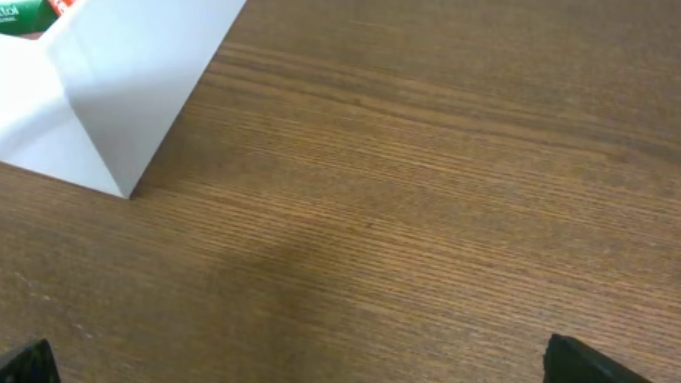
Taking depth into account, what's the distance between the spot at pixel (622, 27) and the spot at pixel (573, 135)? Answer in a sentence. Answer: In the real scene, the spot at pixel (622, 27) and the spot at pixel (573, 135) are separated by 3.9 inches, point to point.
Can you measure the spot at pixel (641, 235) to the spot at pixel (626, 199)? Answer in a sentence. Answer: The estimated distance from the spot at pixel (626, 199) to the spot at pixel (641, 235) is 0.7 inches.
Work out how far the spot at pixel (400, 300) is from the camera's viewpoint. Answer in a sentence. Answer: From the lens, the spot at pixel (400, 300) is about 7.9 inches away.
